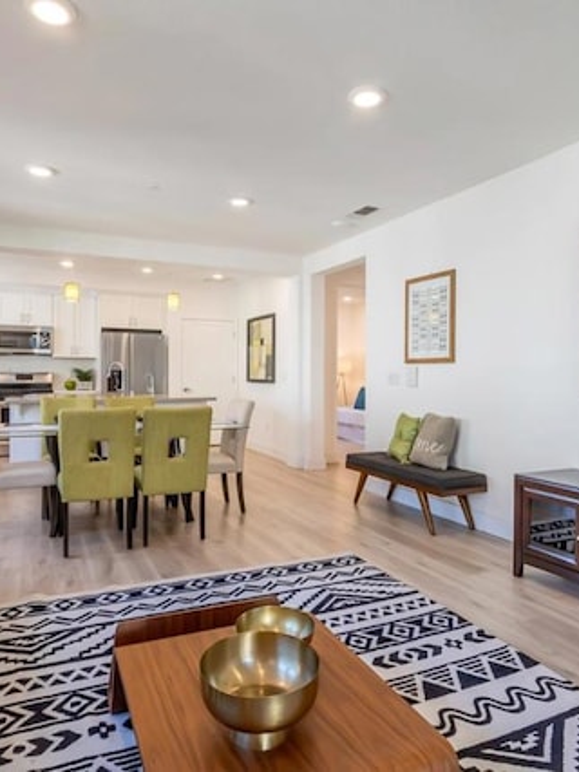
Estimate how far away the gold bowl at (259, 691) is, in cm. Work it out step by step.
Edges: (261, 630), (261, 752)
Real size: about 29.2 cm
Size in pixels = 752 - 630 = 122 px
Focal length: about 540 px
Depth = focal length * real size / size in pixels = 540 * 29.2 / 122 = 129.2 cm
